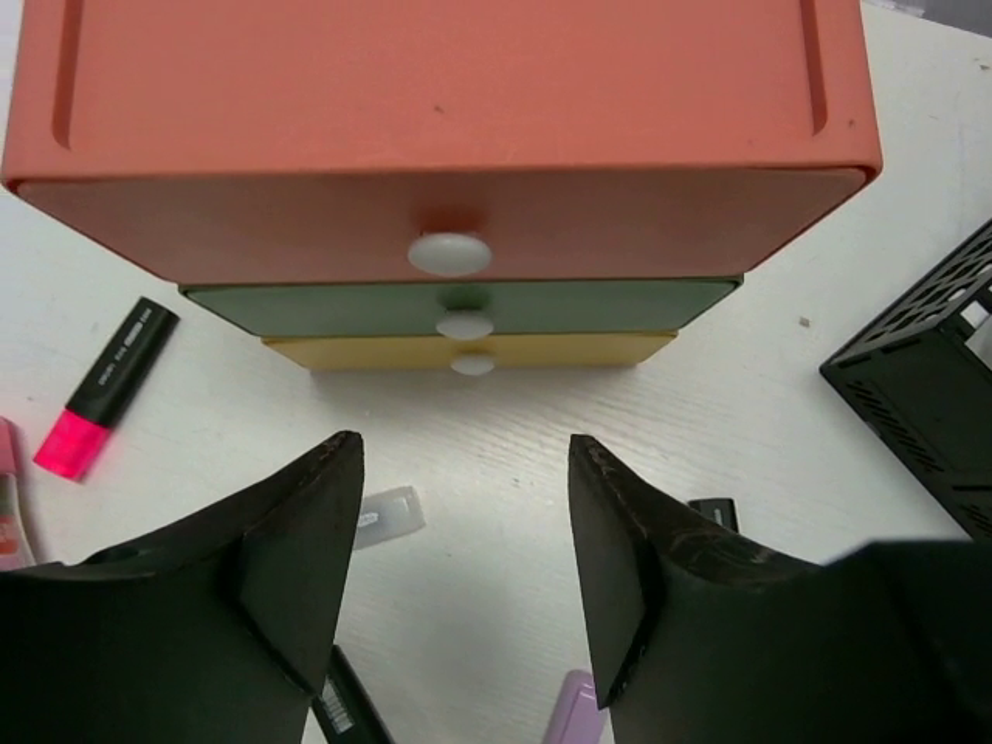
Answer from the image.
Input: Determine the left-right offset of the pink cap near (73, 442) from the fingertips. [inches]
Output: left 8.5 inches
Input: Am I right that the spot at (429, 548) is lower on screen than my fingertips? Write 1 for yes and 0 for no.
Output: 1
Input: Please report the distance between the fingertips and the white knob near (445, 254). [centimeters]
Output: 4.8 centimeters
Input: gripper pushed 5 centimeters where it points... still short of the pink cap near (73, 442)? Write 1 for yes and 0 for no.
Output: 1
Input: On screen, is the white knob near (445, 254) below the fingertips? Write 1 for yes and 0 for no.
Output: 0
